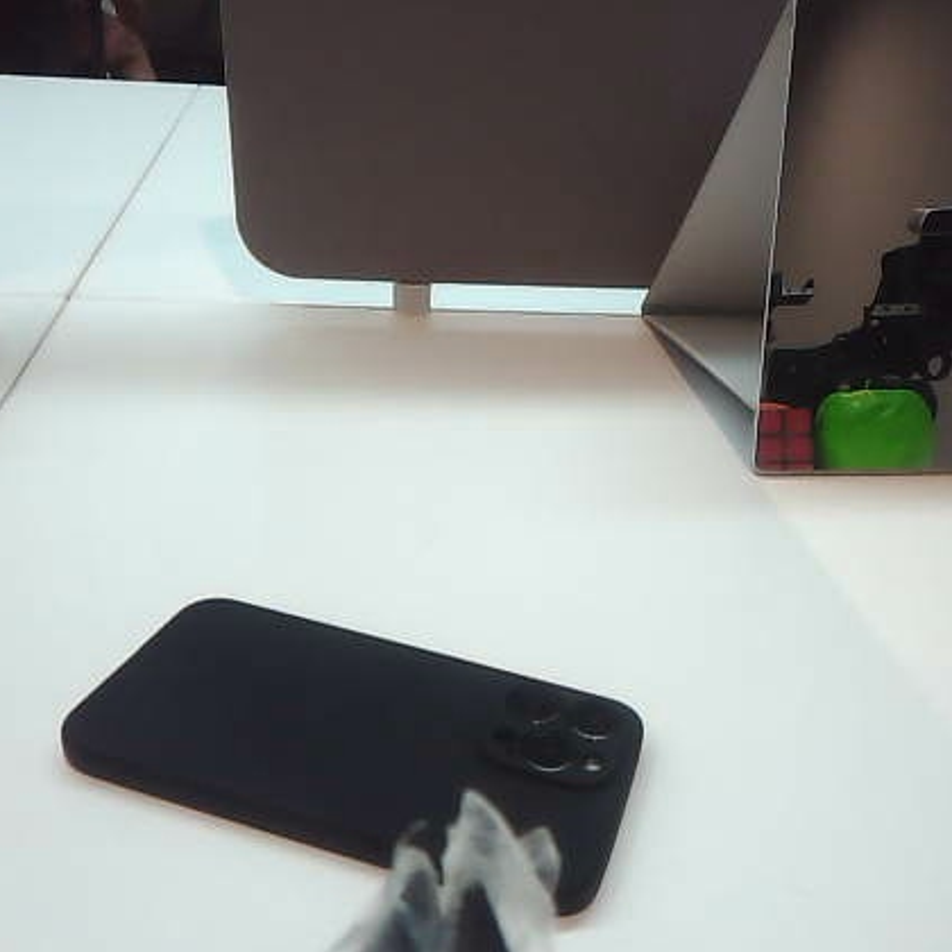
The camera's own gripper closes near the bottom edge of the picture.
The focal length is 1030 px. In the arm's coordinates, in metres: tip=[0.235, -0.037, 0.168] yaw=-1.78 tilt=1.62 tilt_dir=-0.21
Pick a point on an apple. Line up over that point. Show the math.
Apple: pixel (876, 429)
Where the gripper would land: below the image
Gap right in the image ≈ 0.174 m
Gap up in the image ≈ 0.396 m
Image right, in the arm's axes = (cos(yaw), sin(yaw)) = (cos(-1.78), sin(-1.78)) = (-0.208, -0.978)
Image up, in the arm's axes = (-sin(yaw), cos(yaw)) = (0.978, -0.208)
Move = gap right * image right + gap up * image up = 0.174 * (-0.208, -0.978) + 0.396 * (0.978, -0.208) = (0.351, -0.253) m
Goal = tip + move = (0.235, -0.037) + (0.351, -0.253) = (0.586, -0.290) m
Distance to move = sqrt(0.351^2 + (-0.253)^2) = 0.433 m
Lined up before the move (within 0.02 m)? 0.433 >= 0.02, so no
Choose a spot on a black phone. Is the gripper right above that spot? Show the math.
Black phone: pixel (345, 737)
Where the gripper would land: below the image
Gap right in the image ≈ -0.044 m
Gap up in the image ≈ 0.176 m
Image right, in the arm's axes = (cos(yaw), sin(yaw)) = (cos(-1.78), sin(-1.78)) = (-0.208, -0.978)
Image up, in the arm's axes = (-sin(yaw), cos(yaw)) = (0.978, -0.208)
Move = gap right * image right + gap up * image up = -0.044 * (-0.208, -0.978) + 0.176 * (0.978, -0.208) = (0.181, 0.006) m
Goal = tip + move = (0.235, -0.037) + (0.181, 0.006) = (0.416, -0.031) m
Distance to move = sqrt(0.181^2 + 0.006^2) = 0.181 m
Lined up (within 0.02 m)? 0.181 >= 0.02, so no
